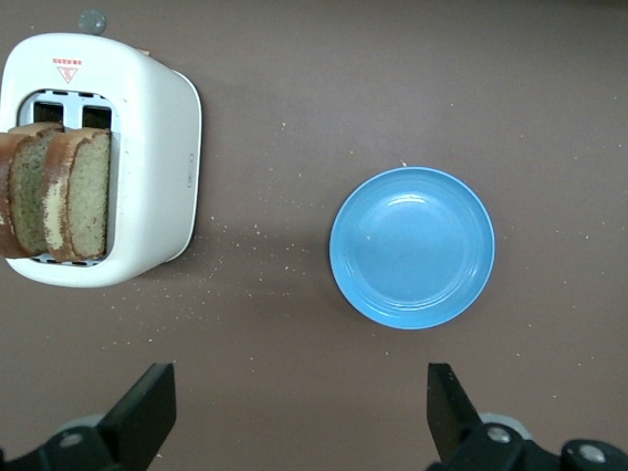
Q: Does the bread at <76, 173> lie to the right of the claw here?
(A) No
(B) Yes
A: (A) No
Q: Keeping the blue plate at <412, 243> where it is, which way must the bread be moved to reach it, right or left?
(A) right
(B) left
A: (A) right
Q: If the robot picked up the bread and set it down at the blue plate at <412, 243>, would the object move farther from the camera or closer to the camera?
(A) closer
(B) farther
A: (B) farther
